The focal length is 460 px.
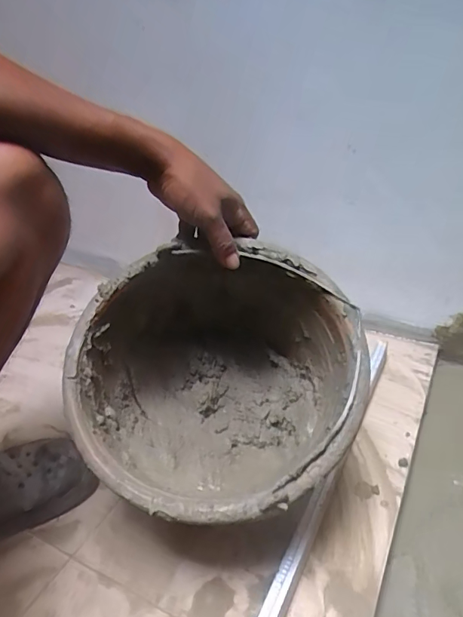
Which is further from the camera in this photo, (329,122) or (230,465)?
(329,122)

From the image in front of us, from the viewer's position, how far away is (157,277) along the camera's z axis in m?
0.50

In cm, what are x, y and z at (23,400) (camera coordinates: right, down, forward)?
(-32.2, 14.3, 71.0)

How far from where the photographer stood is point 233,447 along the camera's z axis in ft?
1.63

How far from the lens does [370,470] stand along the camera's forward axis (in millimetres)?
584

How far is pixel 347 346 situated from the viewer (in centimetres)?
45.4

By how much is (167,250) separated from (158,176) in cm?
7.6

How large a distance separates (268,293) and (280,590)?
1.012ft

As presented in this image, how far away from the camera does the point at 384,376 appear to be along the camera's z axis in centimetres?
72.6

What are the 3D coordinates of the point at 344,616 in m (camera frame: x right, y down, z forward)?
(0.107, 0.291, 0.433)

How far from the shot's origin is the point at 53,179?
0.41 m

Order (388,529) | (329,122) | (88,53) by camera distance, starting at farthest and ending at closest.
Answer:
1. (88,53)
2. (329,122)
3. (388,529)

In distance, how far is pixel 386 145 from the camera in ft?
1.84

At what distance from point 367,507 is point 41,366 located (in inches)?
21.99

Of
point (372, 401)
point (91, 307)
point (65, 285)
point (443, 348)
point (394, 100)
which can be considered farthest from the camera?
point (65, 285)

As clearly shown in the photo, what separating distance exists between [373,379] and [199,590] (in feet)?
1.29

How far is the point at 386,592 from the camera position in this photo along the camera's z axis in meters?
0.49

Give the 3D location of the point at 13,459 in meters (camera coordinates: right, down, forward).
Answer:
(-0.263, 0.183, 0.553)

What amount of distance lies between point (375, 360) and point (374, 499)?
229 mm

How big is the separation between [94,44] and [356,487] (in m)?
0.93

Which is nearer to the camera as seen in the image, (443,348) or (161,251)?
(161,251)

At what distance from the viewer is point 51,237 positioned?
0.41 metres

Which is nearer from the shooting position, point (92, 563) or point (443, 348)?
point (92, 563)
